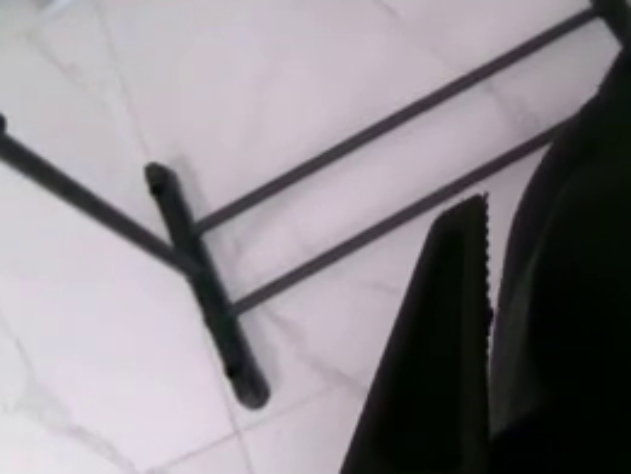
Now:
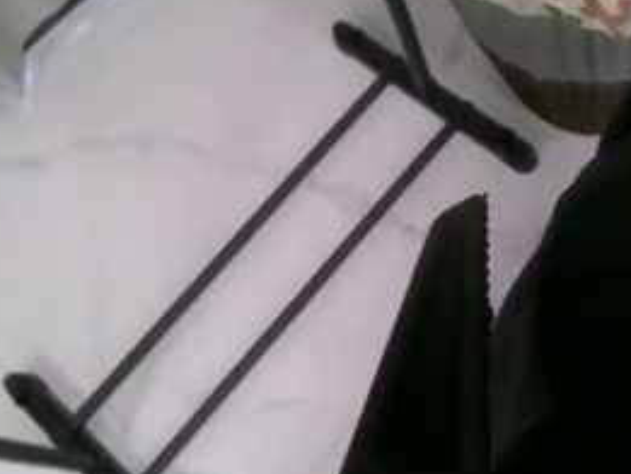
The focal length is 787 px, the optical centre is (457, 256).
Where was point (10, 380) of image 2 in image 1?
[151, 169]
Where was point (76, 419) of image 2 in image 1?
[196, 227]
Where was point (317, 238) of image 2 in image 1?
[475, 143]
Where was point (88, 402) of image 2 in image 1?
[212, 216]
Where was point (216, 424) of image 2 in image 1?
[319, 281]
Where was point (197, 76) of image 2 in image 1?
out of view
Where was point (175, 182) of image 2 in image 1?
[359, 39]
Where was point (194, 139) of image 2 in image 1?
[391, 3]
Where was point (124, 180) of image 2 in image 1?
[313, 19]
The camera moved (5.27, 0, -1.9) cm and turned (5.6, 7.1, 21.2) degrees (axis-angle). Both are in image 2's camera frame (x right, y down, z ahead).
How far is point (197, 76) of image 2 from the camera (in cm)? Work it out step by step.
In image 1: out of view, so can't triangulate
Estimated depth ≈ 129.3 cm
